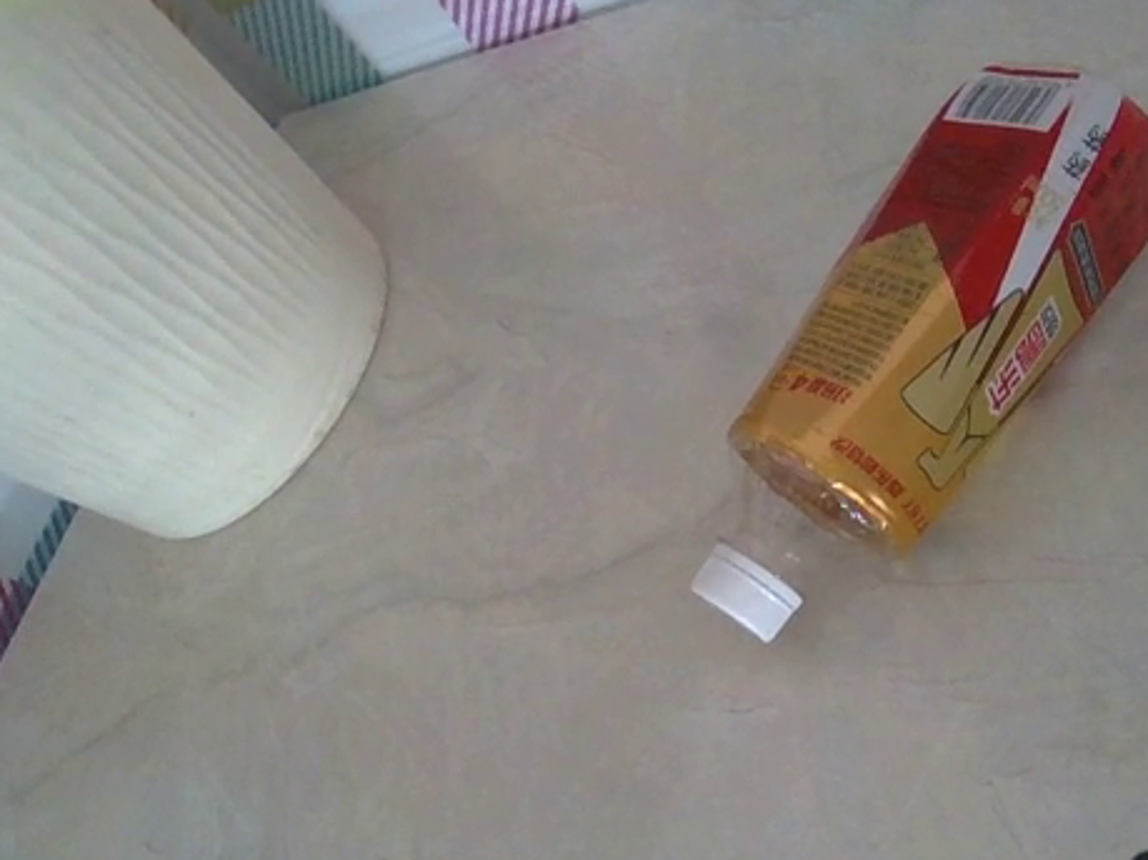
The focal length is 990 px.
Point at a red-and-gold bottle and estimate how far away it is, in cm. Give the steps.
Pixel: (946, 313)
Edge pixels: (861, 232), (1051, 366)
Apparent size = sqrt((1051 - 861)**2 + (366 - 232)**2) = 232 px
True size ~ 6.8 cm
Depth = focal length * true size / apparent size = 990 * 6.8 / 232 = 29.0 cm
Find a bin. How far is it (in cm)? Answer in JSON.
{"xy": [71, 263], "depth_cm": 39.4}
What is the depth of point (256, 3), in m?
0.638
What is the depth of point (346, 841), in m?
0.386
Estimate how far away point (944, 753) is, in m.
0.278
